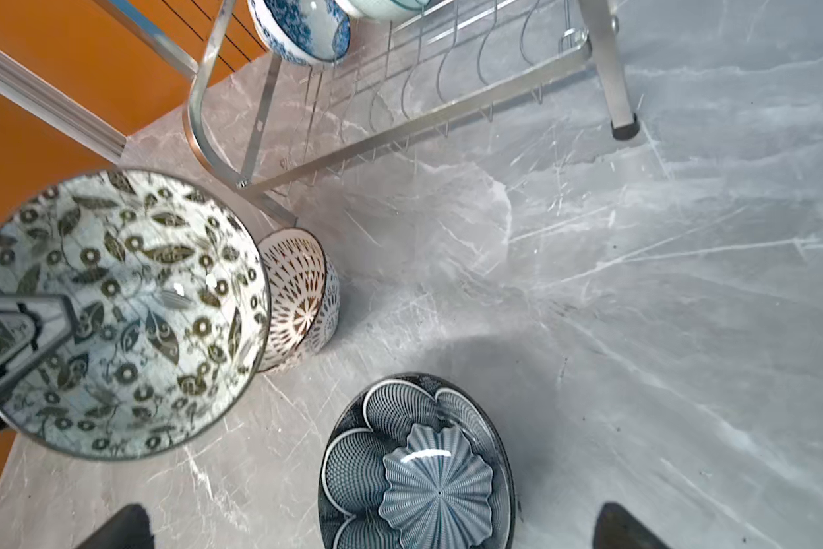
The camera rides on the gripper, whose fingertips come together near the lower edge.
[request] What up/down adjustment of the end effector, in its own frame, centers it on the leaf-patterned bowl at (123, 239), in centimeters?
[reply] Up 0.6 centimetres
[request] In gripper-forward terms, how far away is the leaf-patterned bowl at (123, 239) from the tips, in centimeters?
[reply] Approximately 13.8 centimetres
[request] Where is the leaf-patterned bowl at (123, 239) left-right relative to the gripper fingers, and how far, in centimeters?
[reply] Left 12.3 centimetres
